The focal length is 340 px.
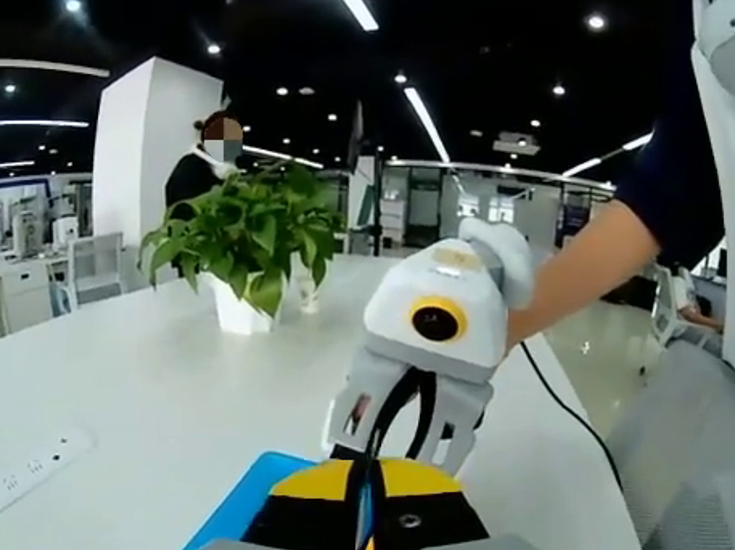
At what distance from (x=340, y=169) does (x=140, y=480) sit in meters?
5.707

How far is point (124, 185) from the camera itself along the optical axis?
254.4cm

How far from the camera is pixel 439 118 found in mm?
4652

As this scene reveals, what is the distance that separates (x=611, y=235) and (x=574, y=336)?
136.66 inches

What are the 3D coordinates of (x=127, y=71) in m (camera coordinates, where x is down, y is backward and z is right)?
(-2.261, -2.457, -2.510)

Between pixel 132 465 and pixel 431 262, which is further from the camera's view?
pixel 132 465

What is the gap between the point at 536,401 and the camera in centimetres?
42.6

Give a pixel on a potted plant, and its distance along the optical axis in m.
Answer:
(250,243), 0.550 m

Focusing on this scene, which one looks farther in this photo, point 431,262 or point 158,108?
point 158,108

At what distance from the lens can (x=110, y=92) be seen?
8.196 ft

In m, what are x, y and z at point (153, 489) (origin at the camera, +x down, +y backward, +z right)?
(0.195, -0.222, -0.201)

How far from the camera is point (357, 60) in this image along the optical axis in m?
3.261

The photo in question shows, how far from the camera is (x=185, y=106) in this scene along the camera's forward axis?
2.821 m

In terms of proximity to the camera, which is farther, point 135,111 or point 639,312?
point 639,312

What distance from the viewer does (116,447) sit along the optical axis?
26.2 centimetres

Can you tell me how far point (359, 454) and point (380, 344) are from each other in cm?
6.1

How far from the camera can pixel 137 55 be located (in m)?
2.299

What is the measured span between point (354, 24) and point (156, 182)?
2.375m

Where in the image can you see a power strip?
[4,486]
